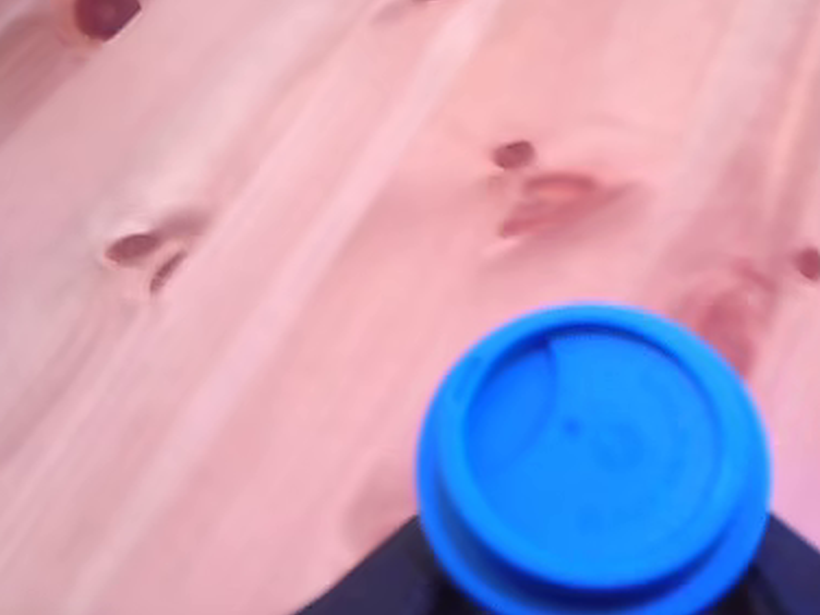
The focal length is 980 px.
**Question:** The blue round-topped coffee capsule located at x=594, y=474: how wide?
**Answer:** 3.5 centimetres.

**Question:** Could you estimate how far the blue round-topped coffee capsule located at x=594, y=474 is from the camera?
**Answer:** 9.6 centimetres.

